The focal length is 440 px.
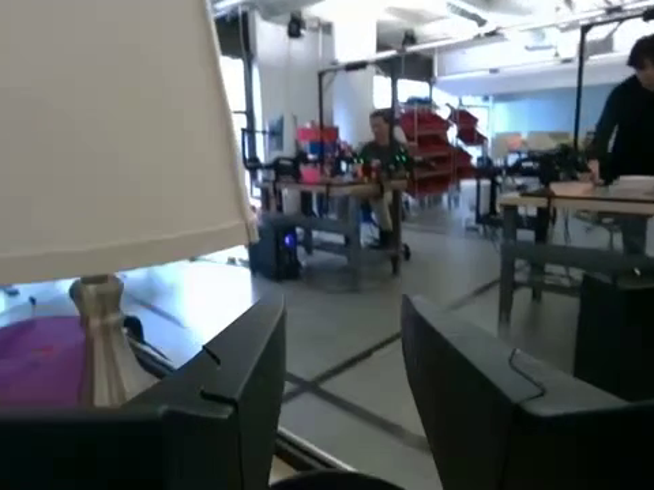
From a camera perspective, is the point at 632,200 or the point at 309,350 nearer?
the point at 632,200

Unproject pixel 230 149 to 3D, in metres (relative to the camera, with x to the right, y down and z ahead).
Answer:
(-0.065, -0.065, 0.297)

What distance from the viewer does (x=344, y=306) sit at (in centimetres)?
332.7

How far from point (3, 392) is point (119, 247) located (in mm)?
419

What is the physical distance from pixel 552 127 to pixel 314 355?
3.698m

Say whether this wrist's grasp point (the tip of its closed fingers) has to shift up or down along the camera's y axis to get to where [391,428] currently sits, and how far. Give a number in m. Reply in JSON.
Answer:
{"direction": "down", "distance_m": 0.778}

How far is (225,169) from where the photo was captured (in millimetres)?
293

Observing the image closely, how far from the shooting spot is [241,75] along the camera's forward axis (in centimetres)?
493.2

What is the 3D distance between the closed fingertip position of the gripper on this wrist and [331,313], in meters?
3.147

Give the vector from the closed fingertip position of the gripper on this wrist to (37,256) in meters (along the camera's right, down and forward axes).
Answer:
(-0.158, -0.012, 0.116)

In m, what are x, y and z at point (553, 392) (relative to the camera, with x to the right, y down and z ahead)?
(0.031, 0.020, 0.062)

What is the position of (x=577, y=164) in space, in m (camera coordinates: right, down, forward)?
(1.676, -0.545, 3.019)

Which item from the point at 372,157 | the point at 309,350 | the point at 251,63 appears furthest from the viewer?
the point at 251,63

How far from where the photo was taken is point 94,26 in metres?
0.243

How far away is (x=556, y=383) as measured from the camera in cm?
6.5

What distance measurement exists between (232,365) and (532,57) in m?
5.729

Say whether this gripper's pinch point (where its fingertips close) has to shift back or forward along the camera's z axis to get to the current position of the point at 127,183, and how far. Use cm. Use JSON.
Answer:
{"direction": "forward", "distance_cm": 14.0}

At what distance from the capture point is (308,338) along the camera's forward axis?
286.1 centimetres

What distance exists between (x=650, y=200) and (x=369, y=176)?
2118mm

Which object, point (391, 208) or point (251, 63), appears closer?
point (391, 208)

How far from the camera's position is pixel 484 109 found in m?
5.155

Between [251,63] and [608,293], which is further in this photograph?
[251,63]

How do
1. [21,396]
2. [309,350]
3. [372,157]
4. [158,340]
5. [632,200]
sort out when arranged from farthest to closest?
[372,157] → [158,340] → [309,350] → [632,200] → [21,396]

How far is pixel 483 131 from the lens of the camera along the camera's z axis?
519.9 centimetres

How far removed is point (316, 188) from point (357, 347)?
5.080ft

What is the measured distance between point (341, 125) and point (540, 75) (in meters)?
2.163

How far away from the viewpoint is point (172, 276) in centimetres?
423.3
